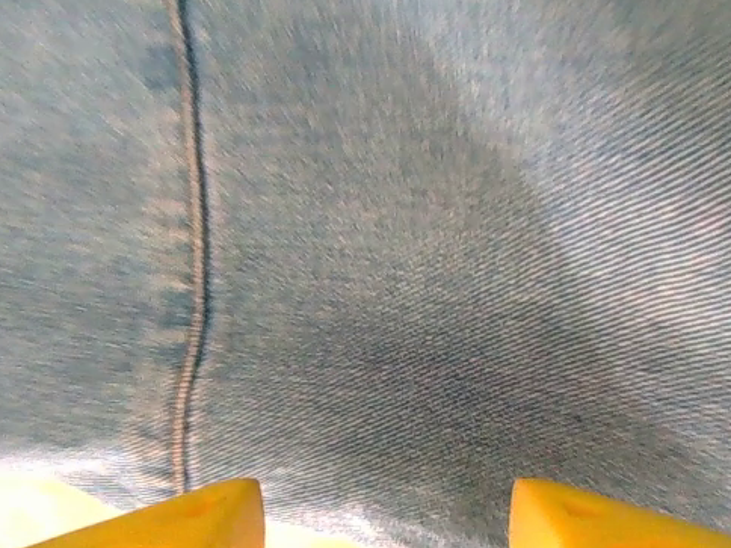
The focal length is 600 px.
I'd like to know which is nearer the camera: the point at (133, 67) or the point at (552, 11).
The point at (552, 11).

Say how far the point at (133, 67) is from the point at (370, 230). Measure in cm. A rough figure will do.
About 7 cm.

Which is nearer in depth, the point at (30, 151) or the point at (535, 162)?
The point at (535, 162).

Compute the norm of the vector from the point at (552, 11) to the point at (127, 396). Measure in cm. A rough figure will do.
About 15 cm.

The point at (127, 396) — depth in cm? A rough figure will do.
About 17 cm.

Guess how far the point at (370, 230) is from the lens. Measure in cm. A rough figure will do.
About 13 cm.

